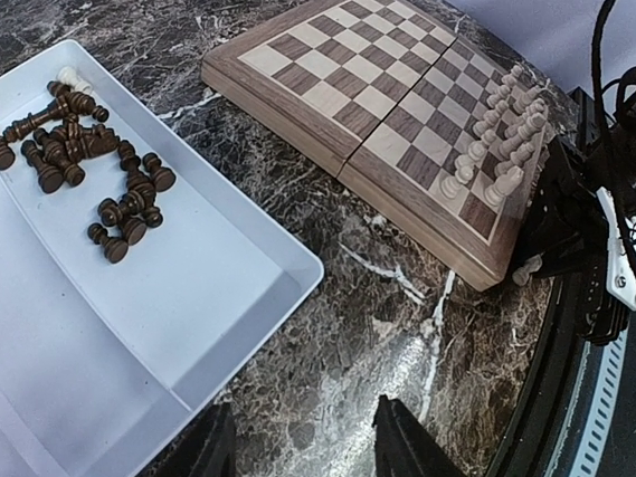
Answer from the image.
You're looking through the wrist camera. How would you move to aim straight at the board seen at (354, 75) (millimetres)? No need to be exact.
right 45, up 71

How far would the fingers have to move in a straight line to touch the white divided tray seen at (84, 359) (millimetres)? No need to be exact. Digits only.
151

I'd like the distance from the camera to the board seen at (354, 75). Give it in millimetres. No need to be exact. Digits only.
311

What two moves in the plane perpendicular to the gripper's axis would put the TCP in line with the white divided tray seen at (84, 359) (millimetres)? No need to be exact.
left 120, down 59

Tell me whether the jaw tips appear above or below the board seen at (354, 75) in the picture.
below

